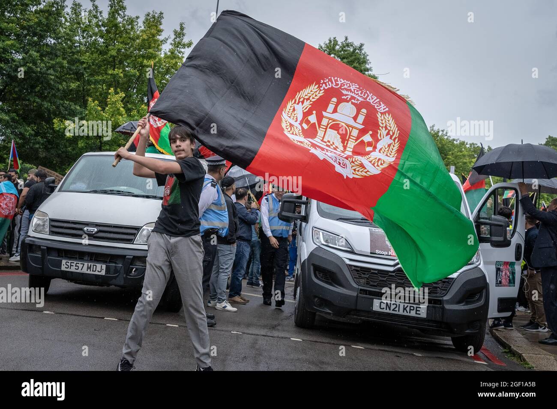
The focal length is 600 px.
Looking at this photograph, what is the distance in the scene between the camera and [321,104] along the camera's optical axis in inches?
225

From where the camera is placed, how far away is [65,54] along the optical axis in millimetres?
33250

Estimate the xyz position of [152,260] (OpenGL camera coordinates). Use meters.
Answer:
(-1.02, -0.45, -4.90)

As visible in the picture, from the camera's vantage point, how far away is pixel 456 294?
7.14 m

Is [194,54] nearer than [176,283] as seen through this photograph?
Yes

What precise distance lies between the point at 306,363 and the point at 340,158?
2089mm

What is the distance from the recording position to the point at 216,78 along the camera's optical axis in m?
5.22

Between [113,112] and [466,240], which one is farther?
[113,112]

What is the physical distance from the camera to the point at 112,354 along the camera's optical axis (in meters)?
5.54

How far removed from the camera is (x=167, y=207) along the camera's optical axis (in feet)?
16.3

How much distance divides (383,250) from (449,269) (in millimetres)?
1501

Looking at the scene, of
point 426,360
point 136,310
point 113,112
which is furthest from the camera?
point 113,112

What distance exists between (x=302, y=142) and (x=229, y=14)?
1487 millimetres

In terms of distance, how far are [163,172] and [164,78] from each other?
3103 cm

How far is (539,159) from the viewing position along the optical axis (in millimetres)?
8562

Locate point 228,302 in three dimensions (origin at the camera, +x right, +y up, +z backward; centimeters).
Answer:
(-77, -151, -928)

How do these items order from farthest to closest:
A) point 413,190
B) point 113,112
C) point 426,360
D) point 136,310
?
point 113,112 → point 426,360 → point 413,190 → point 136,310

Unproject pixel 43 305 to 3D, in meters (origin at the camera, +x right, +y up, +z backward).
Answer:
(-3.04, -1.30, -7.81)

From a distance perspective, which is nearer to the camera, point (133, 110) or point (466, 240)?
point (466, 240)

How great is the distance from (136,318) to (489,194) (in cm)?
598

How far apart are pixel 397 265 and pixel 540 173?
134 inches

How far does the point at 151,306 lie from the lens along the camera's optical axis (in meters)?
4.79

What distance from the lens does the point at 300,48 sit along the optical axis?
586 centimetres
